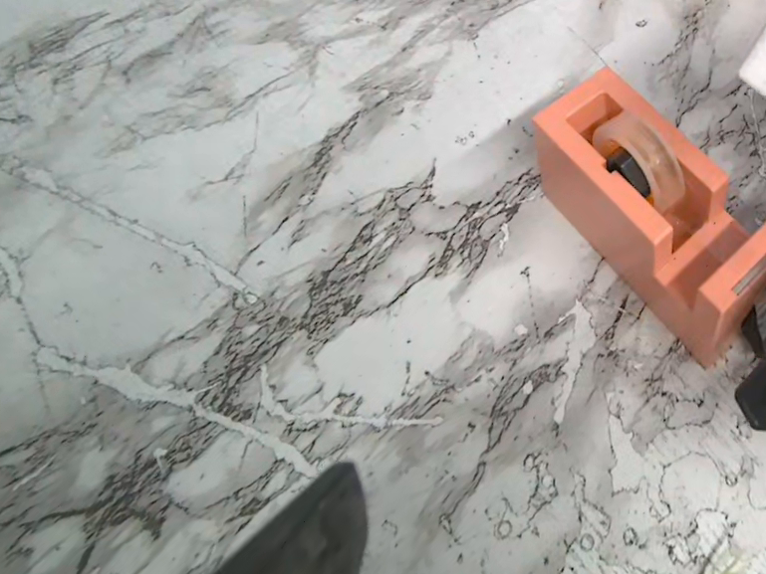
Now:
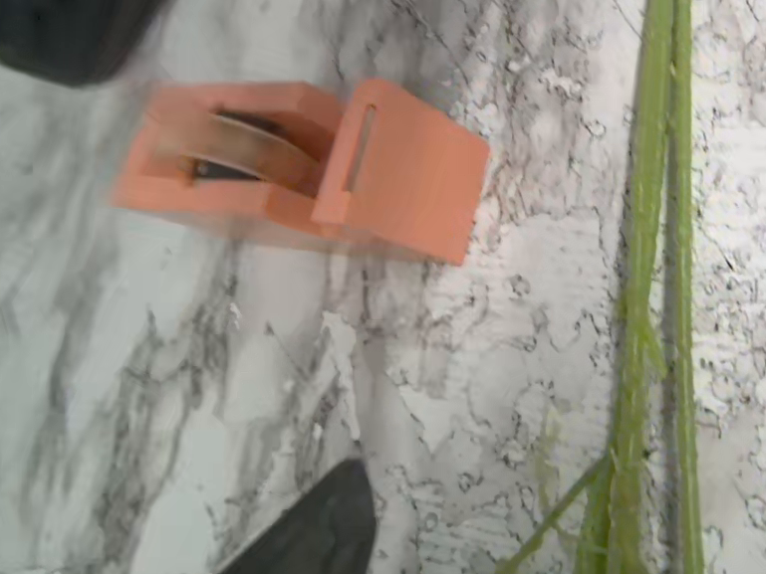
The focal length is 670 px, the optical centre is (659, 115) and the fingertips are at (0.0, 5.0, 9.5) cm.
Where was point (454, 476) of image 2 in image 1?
[622, 523]
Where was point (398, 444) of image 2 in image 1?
[589, 458]
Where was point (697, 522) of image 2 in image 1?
out of view
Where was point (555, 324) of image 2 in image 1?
[757, 483]
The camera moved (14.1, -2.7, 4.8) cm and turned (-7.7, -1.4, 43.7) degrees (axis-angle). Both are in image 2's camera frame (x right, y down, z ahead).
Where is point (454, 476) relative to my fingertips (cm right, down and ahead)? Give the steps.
Match in image 1: (622, 523)
Lens distortion: small
Without the rotation = (622, 523) rotated by (7.7, 1.4, -43.7) degrees = (882, 331)
Shift in x = 882 - 454 = 428 px
Pixels from centre = 882 - 659 = 223 px
Depth = (focal length * move right - pixels from centre * move ahead) / shift = (670 * 14.1 - 223 * 4.8) / 428 = (9447 - 1070.4) / 428 = 8376.6 / 428 = 19.6 cm
Right of the camera ≈ -6.1 cm
Down from the camera ≈ 9.9 cm
From the fingertips = (right, down, depth) - fingertips = (-6.1, 9.9, 19.6) - (0.0, 5.0, 9.5) = (-6.1, 4.9, 10.1) cm
Between the fingers? no
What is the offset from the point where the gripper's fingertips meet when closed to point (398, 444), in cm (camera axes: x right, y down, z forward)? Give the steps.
Match in image 1: (589, 458)
Lens distortion: small
Without the rotation = (589, 458) rotated by (7.7, 1.4, -43.7) degrees = (818, 310)
Shift in x = 818 - 398 = 420 px
Pixels from centre = 818 - 659 = 159 px
Depth = (focal length * move right - pixels from centre * move ahead) / shift = (670 * 14.1 - 159 * 4.8) / 420 = (9447 - 763.2) / 420 = 8683.8 / 420 = 20.7 cm
Right of the camera ≈ -8.1 cm
Down from the camera ≈ 9.5 cm
From the fingertips = (right, down, depth) - fingertips = (-8.1, 9.5, 20.7) - (0.0, 5.0, 9.5) = (-8.1, 4.5, 11.2) cm
Between the fingers? no
